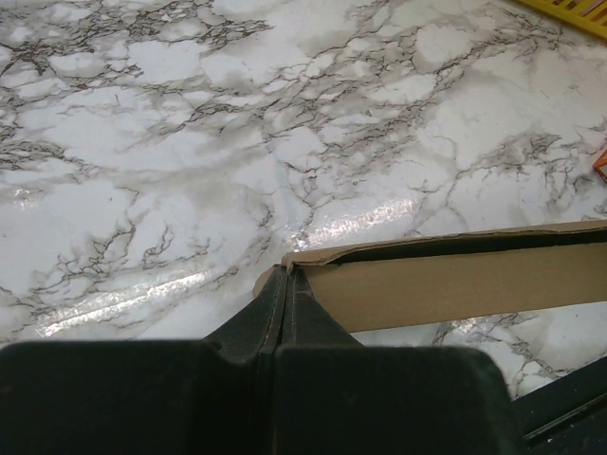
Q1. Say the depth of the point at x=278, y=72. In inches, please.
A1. 12.9

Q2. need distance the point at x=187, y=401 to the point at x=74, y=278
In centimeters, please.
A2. 27.3

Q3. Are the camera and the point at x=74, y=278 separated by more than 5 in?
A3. yes

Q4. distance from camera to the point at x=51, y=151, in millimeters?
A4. 276

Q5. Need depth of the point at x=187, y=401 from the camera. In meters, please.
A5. 0.035

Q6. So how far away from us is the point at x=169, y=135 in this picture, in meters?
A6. 0.296

